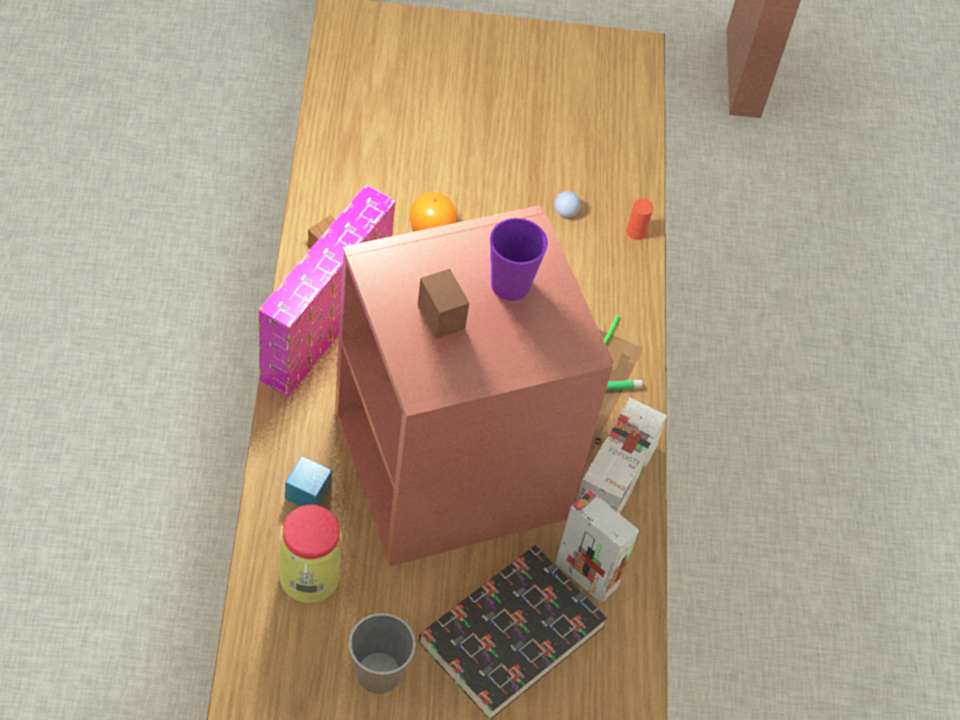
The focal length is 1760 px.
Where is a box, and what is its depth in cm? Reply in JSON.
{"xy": [316, 294], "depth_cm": 253.8}
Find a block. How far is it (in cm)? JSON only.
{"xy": [443, 303], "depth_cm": 220.9}
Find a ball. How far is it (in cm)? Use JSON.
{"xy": [567, 204], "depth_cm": 286.8}
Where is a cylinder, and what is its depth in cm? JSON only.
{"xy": [640, 219], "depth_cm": 284.5}
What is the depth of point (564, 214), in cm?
287.8
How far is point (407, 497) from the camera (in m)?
2.36
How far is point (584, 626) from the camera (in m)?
2.46
